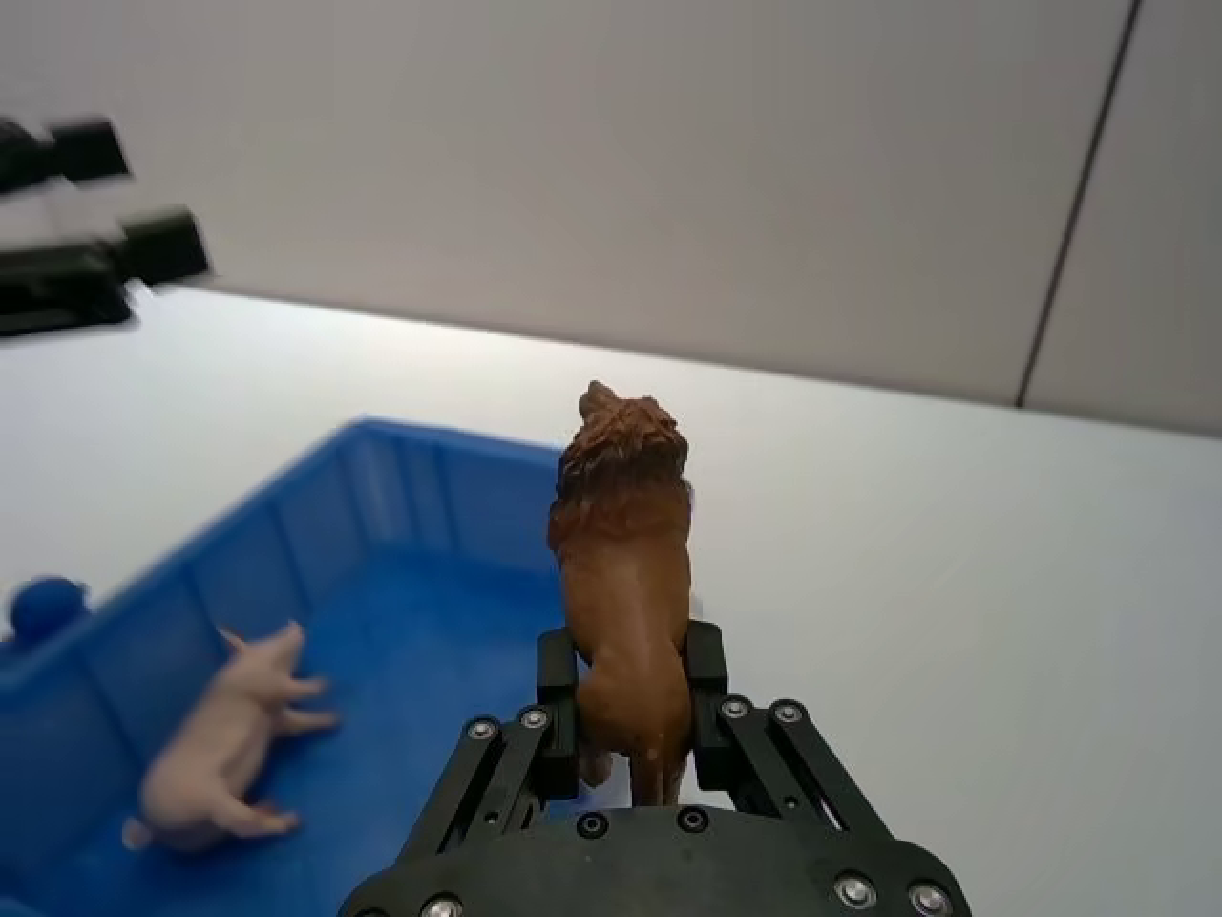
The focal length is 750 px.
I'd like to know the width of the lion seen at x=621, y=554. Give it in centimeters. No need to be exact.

I'd put it at 3 centimeters.

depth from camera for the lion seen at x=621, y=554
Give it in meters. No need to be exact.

Estimated at 0.16 meters.

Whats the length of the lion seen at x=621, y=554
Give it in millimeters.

Roughly 76 millimeters.

